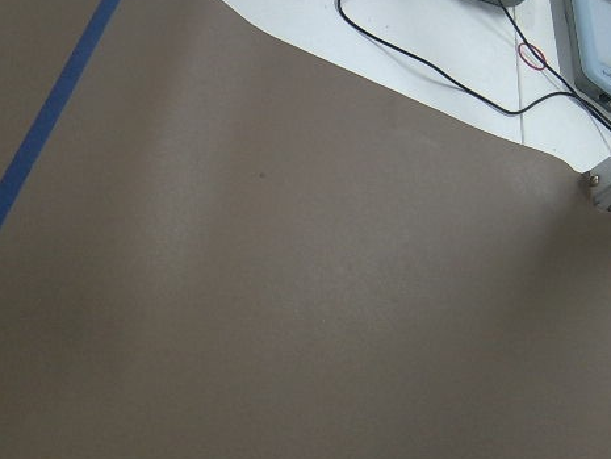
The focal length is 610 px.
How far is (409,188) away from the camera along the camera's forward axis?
0.403 metres

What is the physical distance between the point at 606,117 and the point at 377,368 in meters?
0.568

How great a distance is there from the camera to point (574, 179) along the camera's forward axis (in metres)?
0.475

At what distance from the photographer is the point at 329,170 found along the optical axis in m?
0.382

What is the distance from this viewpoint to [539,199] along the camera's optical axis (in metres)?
0.452

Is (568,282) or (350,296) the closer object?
(350,296)

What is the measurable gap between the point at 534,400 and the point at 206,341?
0.644ft

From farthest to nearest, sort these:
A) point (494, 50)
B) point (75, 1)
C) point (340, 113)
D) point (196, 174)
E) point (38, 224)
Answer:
point (494, 50)
point (340, 113)
point (75, 1)
point (196, 174)
point (38, 224)

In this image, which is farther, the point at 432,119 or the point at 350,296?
the point at 432,119

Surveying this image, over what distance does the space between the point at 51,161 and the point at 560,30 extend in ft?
2.357

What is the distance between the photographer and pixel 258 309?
31.5 centimetres

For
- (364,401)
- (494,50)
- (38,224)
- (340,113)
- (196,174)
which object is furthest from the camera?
(494,50)

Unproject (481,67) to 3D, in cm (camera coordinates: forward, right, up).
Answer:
(69.7, 19.7, 18.1)

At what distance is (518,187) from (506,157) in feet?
0.084

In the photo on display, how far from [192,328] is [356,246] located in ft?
0.376

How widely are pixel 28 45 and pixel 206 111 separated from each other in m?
0.105

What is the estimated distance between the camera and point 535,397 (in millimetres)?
362

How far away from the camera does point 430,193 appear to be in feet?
1.341

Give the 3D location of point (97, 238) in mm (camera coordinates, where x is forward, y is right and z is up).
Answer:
(297, -102, -5)

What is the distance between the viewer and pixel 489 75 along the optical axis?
0.696 meters

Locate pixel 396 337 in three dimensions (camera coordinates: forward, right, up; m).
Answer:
(0.342, 0.050, -0.060)

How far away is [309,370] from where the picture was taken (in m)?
0.310

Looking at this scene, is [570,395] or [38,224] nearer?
[38,224]
